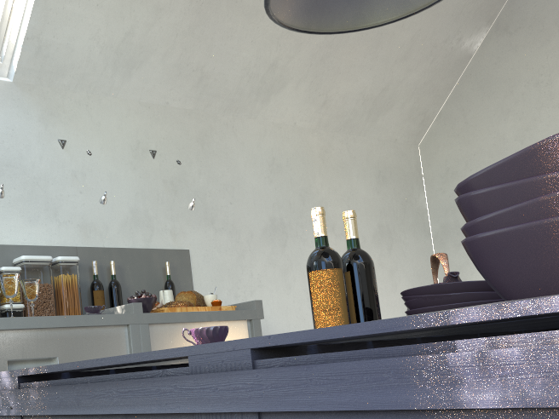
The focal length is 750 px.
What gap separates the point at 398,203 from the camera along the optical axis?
19.5ft

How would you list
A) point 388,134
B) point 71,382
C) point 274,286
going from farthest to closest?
point 388,134 → point 274,286 → point 71,382

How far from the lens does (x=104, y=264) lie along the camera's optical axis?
3.96m

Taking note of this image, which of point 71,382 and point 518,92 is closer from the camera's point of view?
point 71,382

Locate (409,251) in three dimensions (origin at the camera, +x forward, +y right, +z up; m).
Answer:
(5.90, 0.95, -0.33)

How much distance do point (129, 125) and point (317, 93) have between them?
148 centimetres

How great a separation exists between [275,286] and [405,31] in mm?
1954

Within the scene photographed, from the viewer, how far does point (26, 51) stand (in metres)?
3.81

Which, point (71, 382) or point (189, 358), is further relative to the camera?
point (71, 382)

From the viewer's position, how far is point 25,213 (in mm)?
3708

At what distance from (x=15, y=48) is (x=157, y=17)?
0.81 metres

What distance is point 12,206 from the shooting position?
144 inches

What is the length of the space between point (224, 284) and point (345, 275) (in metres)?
2.62

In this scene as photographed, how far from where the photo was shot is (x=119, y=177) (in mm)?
4187

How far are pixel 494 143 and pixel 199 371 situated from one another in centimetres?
516

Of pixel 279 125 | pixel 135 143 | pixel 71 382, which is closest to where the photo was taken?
pixel 71 382

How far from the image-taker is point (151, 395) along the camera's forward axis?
1.05m

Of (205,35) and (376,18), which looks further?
(205,35)

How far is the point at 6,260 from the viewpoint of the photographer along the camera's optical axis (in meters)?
3.56

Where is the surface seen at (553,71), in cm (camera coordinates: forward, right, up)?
(560, 179, 89)

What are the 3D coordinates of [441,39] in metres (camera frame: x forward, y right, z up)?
(5.70, 1.10, 1.16)

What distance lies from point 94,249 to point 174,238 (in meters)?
0.57

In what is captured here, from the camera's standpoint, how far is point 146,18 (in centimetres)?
415
